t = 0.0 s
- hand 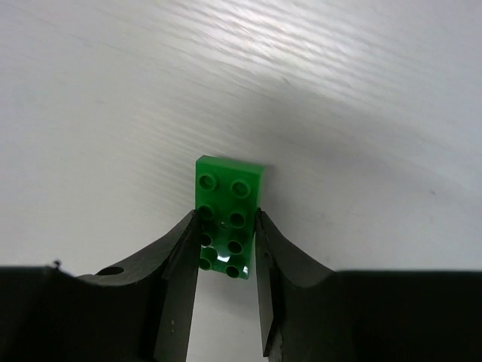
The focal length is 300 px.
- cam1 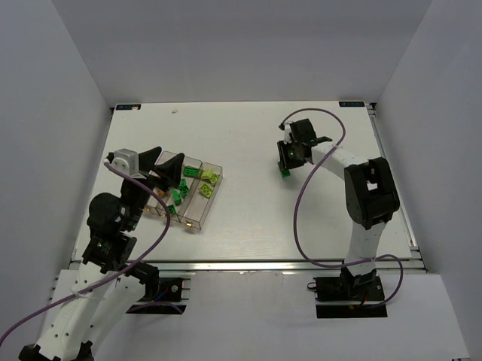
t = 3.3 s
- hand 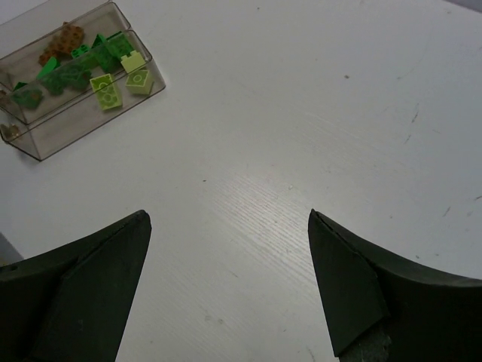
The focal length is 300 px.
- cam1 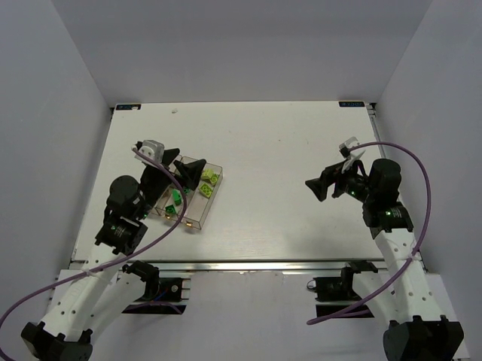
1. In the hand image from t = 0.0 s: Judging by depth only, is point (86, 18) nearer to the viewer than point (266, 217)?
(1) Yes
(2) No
2
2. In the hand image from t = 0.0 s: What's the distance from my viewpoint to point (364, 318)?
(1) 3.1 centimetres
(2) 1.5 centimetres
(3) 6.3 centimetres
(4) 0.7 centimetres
1
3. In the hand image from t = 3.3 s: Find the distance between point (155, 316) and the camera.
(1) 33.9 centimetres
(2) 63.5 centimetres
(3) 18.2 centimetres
1
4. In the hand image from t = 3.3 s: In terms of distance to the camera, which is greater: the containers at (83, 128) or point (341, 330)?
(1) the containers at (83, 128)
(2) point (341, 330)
1
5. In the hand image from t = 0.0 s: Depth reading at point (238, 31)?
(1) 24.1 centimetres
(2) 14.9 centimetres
2
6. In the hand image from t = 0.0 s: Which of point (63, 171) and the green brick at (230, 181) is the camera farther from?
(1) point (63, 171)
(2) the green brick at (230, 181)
1
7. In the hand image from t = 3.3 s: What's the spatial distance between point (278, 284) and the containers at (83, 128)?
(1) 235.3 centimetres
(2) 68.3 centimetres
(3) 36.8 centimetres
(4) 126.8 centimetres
3
